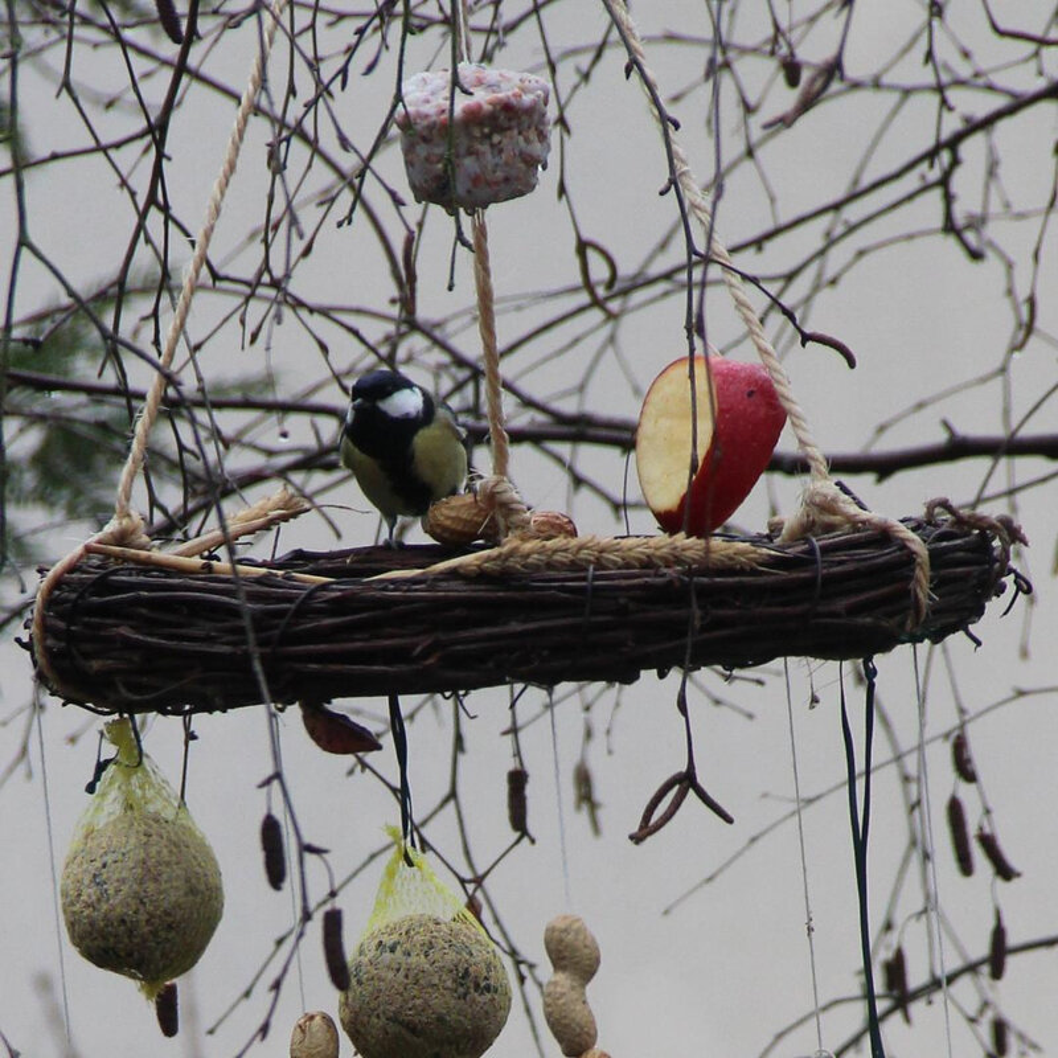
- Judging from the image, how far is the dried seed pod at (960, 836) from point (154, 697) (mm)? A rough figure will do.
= 350
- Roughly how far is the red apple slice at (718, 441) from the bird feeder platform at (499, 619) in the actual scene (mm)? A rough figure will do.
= 103
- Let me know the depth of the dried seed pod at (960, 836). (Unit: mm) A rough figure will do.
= 1092
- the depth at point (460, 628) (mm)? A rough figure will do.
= 926
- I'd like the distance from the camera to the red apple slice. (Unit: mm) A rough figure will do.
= 950
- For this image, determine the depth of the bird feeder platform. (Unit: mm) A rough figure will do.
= 927
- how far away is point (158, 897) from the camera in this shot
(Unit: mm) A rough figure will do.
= 984
